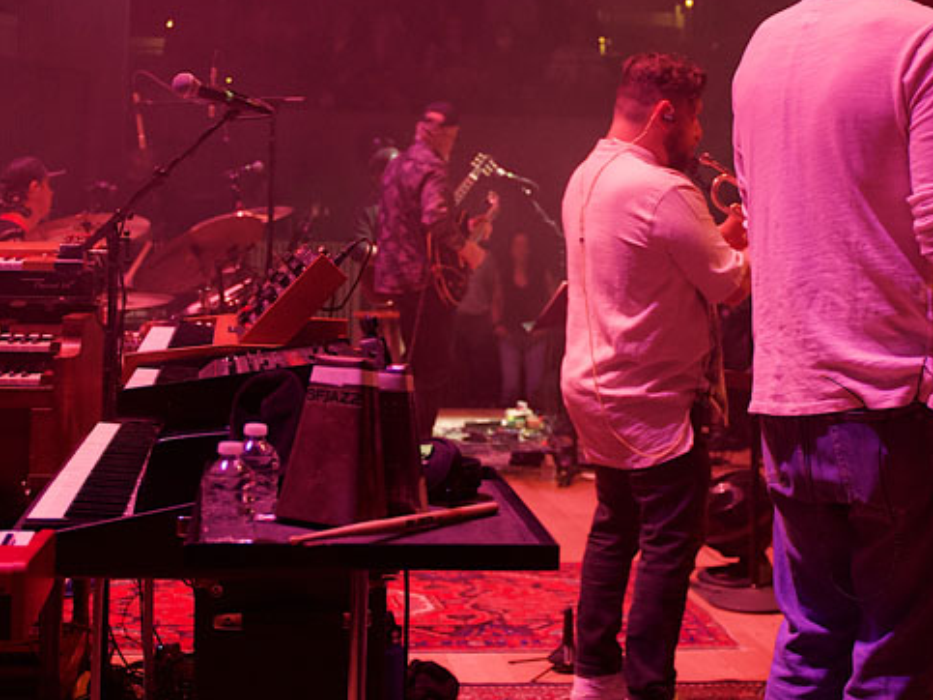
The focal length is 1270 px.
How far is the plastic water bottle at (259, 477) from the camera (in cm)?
215.8
